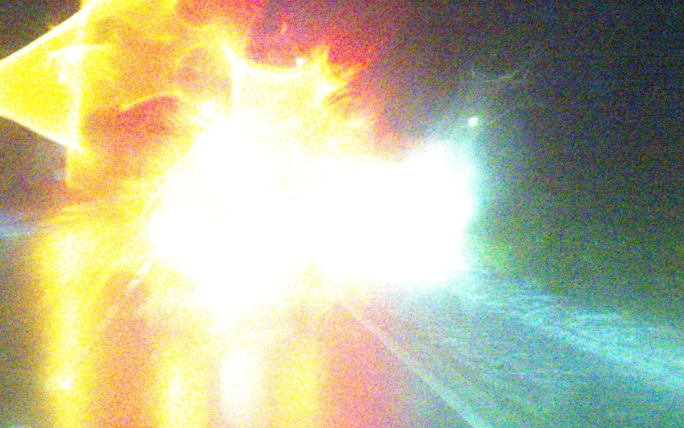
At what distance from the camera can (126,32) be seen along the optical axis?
227 ft

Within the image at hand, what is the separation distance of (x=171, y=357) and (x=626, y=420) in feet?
27.7

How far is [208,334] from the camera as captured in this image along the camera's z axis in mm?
19757

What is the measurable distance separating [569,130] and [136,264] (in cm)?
1343

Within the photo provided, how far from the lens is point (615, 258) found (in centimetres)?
2662

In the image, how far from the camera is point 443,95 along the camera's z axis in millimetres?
31666

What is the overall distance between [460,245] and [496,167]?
1460 mm

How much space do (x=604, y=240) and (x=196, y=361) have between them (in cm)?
907

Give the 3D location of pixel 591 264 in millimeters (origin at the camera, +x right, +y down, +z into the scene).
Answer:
(3603, 724, 27035)

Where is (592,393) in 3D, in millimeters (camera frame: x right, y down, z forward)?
(1773, 1257, 13211)

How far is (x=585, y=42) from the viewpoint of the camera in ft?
130

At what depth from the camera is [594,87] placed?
31570 mm

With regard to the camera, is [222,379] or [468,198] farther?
[468,198]

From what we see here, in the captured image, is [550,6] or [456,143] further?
[550,6]

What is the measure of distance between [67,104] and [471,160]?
44.0 meters

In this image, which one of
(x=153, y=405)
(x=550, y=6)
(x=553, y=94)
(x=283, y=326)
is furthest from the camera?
(x=550, y=6)

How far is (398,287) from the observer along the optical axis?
31.8m

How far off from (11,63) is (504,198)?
39.7 m

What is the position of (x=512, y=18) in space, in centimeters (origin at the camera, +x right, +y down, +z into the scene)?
(347, -396, 3821)

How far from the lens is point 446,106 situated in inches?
1248

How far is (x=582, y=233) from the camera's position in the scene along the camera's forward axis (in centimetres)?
2805

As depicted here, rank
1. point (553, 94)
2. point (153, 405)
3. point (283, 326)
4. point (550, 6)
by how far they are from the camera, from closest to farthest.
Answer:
point (153, 405), point (283, 326), point (553, 94), point (550, 6)
